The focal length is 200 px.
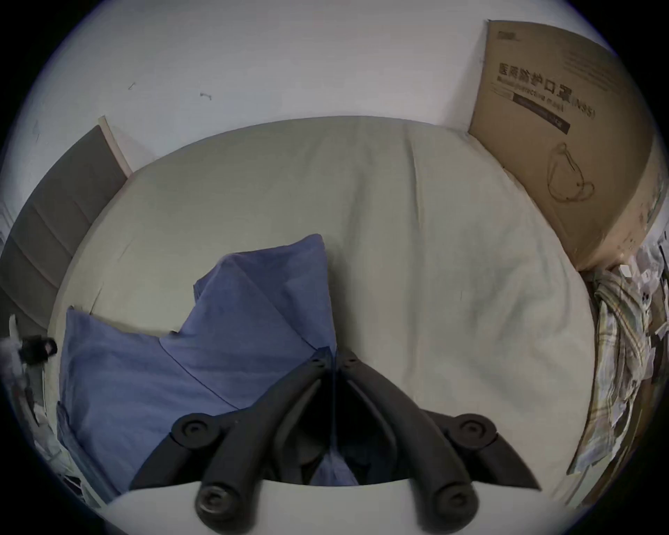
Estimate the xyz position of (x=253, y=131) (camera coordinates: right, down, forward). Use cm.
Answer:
(-24.6, -41.9, 48.0)

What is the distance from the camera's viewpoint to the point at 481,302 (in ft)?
0.56

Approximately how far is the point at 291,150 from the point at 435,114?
53.8 cm

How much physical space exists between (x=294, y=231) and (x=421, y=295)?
15.7 centimetres

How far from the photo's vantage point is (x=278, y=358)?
144 millimetres

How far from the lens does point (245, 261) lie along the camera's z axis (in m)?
0.18

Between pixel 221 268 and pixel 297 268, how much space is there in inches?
2.93

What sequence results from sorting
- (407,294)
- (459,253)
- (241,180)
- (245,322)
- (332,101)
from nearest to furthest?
1. (245,322)
2. (407,294)
3. (459,253)
4. (241,180)
5. (332,101)

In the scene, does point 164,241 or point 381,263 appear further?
point 164,241

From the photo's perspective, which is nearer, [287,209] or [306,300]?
[306,300]

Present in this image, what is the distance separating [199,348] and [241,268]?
0.09 metres

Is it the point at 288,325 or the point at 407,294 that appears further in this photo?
the point at 407,294

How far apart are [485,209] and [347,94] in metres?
0.54

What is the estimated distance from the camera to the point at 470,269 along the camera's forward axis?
0.630 feet

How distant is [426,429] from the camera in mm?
44

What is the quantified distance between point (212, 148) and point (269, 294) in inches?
21.72

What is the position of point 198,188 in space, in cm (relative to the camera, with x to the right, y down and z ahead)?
(-26.7, -15.7, 31.0)

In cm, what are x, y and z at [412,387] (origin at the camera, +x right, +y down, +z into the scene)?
(6.3, 9.7, 13.4)

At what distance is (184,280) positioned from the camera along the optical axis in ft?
0.65

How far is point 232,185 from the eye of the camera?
30.0cm

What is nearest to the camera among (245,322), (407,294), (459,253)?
(245,322)

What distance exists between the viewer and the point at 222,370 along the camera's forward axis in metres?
0.14

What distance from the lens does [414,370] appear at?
0.466 feet
